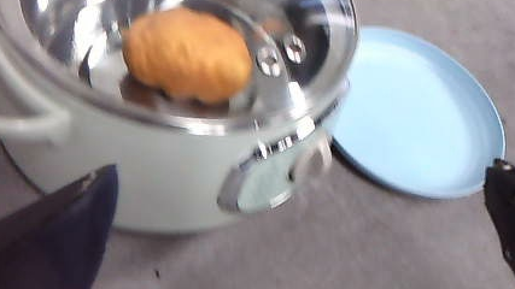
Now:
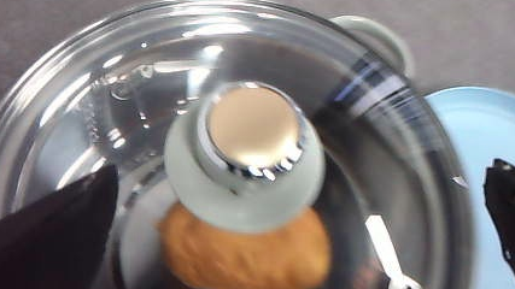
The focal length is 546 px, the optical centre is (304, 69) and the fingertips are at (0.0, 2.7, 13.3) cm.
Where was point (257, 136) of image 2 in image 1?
out of view
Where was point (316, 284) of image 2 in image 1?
[237, 86]
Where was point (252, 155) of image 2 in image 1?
out of view
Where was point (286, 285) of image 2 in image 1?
[214, 75]
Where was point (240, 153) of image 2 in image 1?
out of view
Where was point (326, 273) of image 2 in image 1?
[245, 78]
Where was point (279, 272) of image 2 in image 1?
[210, 62]
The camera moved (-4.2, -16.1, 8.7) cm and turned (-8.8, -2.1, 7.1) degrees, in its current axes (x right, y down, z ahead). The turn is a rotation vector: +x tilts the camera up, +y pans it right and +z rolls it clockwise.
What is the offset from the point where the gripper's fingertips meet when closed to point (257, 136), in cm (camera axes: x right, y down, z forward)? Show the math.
Same point in image 1: out of view, so can't triangulate
Depth by eye ≈ 22.8 cm
Right of the camera = (x - centre x) * depth / focal length = (257 - 304) * 22.8 / 546 = -2.0 cm
Down from the camera = (y - centre y) * depth / focal length = (136 - 69) * 22.8 / 546 = 2.8 cm
From the fingertips = (right, down, depth) - fingertips = (-2.0, 2.8, 22.8) - (0.0, 2.7, 13.3) = (-2.0, 0.1, 9.5) cm
Between the fingers? no
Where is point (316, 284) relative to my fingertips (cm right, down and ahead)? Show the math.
Same point in image 1: (237, 86)
Lens distortion: small
Without the rotation = (237, 86) rotated by (8.8, 2.1, -7.1) degrees = (254, 9)
Disparity in y = 9 - 284 = -275 px
Pixels from centre = 9 - 69 = -60 px
Depth = (focal length * move down - pixels from centre * move ahead) / disparity = (546 * (-16.1) - (-60) * 8.7) / (-275) = (-8790.6 - (-522)) / (-275) = -8268.6 / (-275) = 30.1 cm
Right of the camera = (x - centre x) * depth / focal length = (316 - 304) * 30.1 / 546 = 0.7 cm
Down from the camera = (y - centre y) * depth / focal length = (284 - 69) * 30.1 / 546 = 11.9 cm
From the fingertips = (right, down, depth) - fingertips = (0.7, 11.9, 30.1) - (0.0, 2.7, 13.3) = (0.7, 9.2, 16.8) cm
Between the fingers? no
